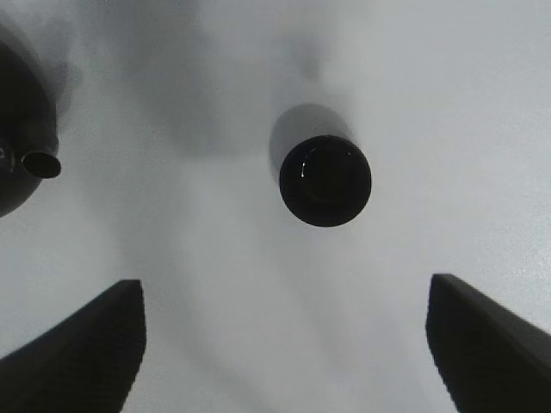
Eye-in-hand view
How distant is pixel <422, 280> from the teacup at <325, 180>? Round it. 0.08 meters.
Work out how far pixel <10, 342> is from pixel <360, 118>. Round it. 0.29 meters.
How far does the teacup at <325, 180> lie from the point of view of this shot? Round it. 0.24 meters.
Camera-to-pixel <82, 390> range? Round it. 0.09 meters.
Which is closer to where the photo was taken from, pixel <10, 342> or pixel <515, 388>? Pixel <515, 388>.
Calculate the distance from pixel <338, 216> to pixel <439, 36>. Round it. 0.11 meters.
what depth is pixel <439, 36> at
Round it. 0.22 meters.
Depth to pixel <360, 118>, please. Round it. 0.24 meters.
